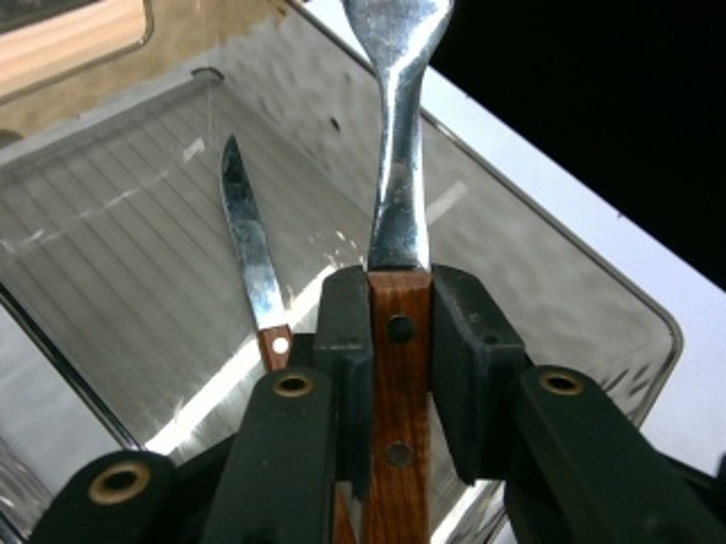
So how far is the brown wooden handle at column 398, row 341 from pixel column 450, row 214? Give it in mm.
Just about 139 mm.
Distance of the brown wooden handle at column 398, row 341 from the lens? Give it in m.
Looks like 0.090 m.
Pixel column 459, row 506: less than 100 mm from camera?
no
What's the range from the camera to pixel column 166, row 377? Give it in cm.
Estimated at 19.8 cm.
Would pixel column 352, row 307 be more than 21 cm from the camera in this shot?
no
